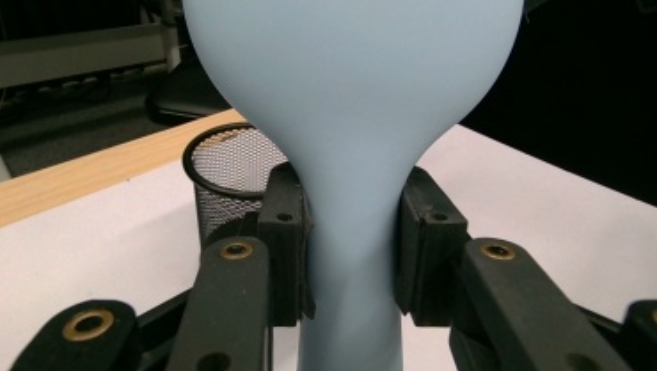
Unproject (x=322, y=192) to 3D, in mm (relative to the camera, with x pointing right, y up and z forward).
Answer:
(-1, -2, 89)

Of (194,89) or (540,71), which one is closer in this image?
(540,71)

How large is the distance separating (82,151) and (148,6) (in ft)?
2.56

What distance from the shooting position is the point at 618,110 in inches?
22.64

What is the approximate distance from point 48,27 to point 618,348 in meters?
1.92

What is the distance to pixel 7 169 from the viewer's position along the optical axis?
1309 mm

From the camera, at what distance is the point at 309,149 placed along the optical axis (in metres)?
0.09

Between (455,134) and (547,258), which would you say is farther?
(455,134)

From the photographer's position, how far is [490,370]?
6.5cm

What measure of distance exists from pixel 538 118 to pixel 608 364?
683 mm

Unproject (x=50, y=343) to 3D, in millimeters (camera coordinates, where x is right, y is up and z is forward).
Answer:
(-40, -23, 53)

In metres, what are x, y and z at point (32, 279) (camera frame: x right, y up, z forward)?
(-0.213, -0.068, 0.269)

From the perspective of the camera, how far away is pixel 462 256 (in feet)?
0.24

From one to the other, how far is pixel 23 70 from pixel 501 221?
5.487ft

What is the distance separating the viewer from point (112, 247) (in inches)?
11.87

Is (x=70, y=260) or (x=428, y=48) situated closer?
(x=428, y=48)

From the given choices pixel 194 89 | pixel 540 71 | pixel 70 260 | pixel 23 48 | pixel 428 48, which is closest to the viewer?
pixel 428 48

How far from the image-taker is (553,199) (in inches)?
16.76

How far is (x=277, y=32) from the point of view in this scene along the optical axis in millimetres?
77

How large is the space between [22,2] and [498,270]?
185.6 centimetres

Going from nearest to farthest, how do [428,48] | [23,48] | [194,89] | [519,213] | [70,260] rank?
[428,48], [70,260], [519,213], [194,89], [23,48]

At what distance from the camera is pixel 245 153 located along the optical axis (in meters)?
0.30

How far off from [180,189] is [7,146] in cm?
155.9
